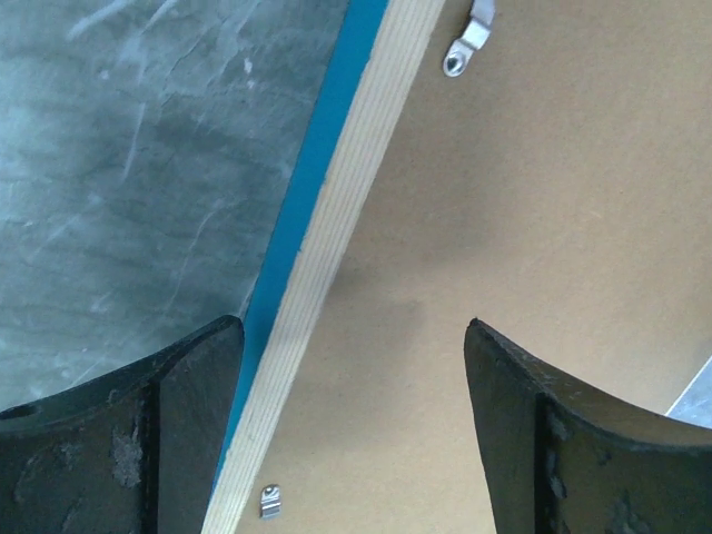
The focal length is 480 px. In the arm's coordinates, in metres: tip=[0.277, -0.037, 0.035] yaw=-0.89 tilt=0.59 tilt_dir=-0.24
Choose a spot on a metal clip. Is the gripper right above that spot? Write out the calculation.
Metal clip: pixel (472, 39)
Going straight down, the gripper lands at: (329, 297)
Offset right in the image ≈ 0.044 m
Offset up in the image ≈ 0.079 m
Image right, in the arm's axes = (cos(yaw), sin(yaw)) = (cos(-0.89), sin(-0.89)) = (0.629, -0.777)
Image up, in the arm's axes = (-sin(yaw), cos(yaw)) = (0.777, 0.629)
Move = offset right * image right + offset up * image up = 0.044 * (0.629, -0.777) + 0.079 * (0.777, 0.629) = (0.089, 0.016) m
Target = tip + move = (0.277, -0.037) + (0.089, 0.016) = (0.366, -0.021) m
Distance to move = sqrt(0.089^2 + 0.016^2) = 0.090 m
Lined up (within 0.02 m)? 0.090 >= 0.02, so no
